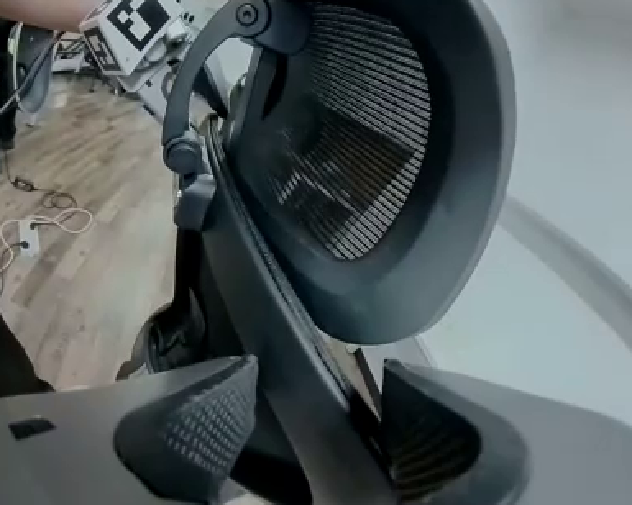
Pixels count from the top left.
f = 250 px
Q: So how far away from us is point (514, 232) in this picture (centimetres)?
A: It's roughly 119.7 centimetres from the lens.
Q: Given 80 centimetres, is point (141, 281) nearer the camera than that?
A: No
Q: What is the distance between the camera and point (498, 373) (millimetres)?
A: 1044 millimetres or so.
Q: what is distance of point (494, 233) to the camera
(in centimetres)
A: The depth is 129.0 centimetres.
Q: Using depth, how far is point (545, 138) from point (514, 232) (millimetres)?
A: roughly 583 millimetres
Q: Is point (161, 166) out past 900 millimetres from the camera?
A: Yes
